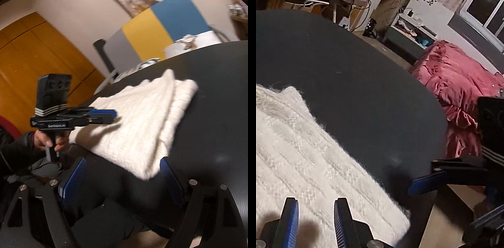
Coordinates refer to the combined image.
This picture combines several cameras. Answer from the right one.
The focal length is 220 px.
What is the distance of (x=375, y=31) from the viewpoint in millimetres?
2610

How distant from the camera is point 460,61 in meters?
1.431

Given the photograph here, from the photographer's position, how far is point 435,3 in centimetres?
241.7

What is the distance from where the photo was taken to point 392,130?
1.130ft

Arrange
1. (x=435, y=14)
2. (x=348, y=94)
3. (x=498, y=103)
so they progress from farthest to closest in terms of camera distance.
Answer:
(x=435, y=14) → (x=348, y=94) → (x=498, y=103)

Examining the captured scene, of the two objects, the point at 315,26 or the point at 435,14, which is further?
the point at 435,14

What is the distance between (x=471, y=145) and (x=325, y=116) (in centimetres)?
73.9

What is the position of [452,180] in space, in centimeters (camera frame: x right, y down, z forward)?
(8.7, 6.1, 23.5)

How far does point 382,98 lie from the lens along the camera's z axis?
40.3 centimetres

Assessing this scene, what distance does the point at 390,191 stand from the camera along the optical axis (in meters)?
0.249

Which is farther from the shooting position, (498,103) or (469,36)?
(469,36)

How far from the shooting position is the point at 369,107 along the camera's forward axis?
357 mm

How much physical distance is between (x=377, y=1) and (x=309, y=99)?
220.9 centimetres

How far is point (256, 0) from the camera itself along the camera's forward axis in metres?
1.020

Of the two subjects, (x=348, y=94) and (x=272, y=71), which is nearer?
(x=272, y=71)

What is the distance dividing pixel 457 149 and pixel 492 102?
694 mm

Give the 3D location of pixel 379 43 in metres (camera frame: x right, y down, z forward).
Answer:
(0.042, -0.985, 2.545)

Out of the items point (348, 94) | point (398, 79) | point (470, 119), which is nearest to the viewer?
point (348, 94)

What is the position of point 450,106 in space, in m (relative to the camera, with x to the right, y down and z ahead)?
(0.288, -0.071, 0.831)

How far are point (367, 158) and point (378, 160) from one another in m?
0.017

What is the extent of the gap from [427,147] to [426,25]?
2.543m

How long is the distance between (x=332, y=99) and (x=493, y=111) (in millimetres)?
226

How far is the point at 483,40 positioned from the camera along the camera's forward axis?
248.3 cm
